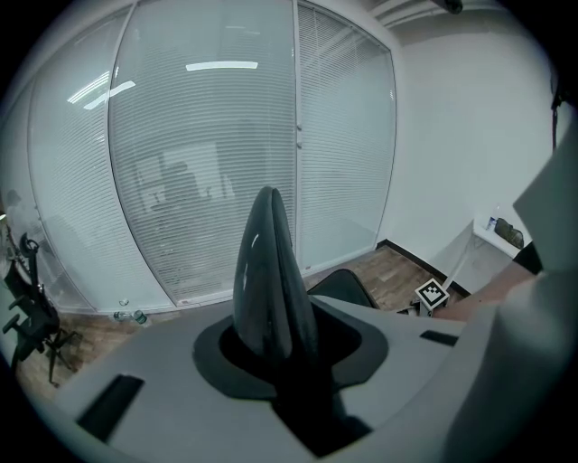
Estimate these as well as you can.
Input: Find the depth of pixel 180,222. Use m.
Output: 0.705 m.
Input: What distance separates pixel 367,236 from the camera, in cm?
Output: 147.3 cm.
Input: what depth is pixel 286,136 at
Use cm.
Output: 73.8 cm.
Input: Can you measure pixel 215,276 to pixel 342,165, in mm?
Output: 1304 mm.
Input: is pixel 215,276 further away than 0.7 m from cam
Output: Yes.
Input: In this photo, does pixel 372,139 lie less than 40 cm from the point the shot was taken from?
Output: No.
